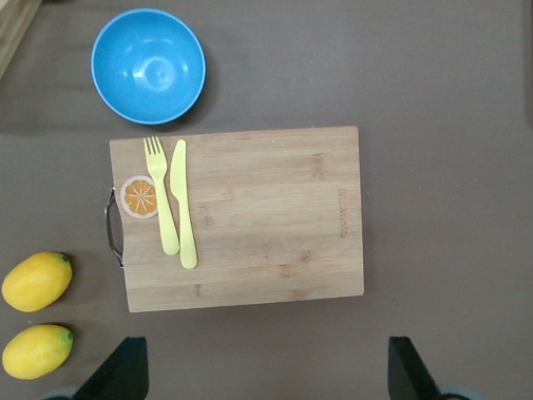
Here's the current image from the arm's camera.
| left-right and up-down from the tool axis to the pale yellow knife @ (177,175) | 14.5 centimeters to the left / 4.9 centimeters up |
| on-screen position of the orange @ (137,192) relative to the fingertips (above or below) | above |
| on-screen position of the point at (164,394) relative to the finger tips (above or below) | below |
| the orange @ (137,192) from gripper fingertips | 42.6 centimeters |
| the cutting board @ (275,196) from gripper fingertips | 39.4 centimeters |
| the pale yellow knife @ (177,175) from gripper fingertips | 41.0 centimeters |
